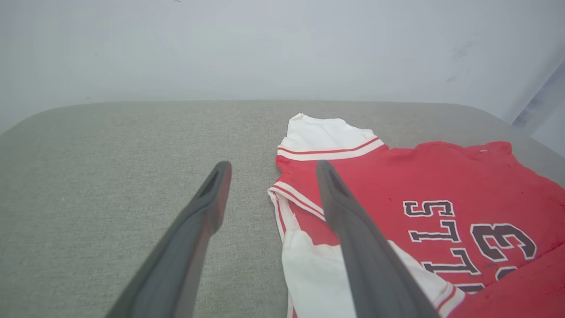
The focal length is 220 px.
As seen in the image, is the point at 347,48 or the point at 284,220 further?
the point at 347,48

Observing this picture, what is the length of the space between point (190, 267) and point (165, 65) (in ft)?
1.97

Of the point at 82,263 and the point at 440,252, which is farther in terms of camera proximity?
the point at 440,252

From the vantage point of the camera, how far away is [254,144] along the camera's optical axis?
326 millimetres

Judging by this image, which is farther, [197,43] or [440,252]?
[197,43]

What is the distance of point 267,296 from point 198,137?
23.5 cm

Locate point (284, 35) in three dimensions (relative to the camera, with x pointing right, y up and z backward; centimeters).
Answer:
(0.4, 29.6, -54.8)

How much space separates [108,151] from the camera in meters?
0.29

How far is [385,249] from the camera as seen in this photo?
0.06 metres

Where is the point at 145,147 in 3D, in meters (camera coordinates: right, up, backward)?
(-0.190, 0.006, -0.299)

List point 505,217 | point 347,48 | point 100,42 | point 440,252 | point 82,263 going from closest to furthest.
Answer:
point 82,263 → point 440,252 → point 505,217 → point 100,42 → point 347,48

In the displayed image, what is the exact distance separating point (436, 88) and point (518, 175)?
0.50 m

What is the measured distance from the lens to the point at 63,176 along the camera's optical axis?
24.8 cm

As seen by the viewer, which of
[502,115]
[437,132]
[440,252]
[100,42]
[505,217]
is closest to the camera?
[440,252]

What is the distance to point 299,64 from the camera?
601mm

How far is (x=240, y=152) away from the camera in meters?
0.31

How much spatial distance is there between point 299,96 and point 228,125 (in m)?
0.35

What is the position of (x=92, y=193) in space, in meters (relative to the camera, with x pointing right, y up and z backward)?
(-0.211, -0.046, -0.233)

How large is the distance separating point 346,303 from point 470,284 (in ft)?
0.45

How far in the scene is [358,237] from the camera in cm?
6.9

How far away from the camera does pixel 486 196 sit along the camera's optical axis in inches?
11.34

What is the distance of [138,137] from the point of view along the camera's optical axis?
31.8 cm

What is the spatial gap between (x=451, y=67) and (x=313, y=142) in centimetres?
68.2
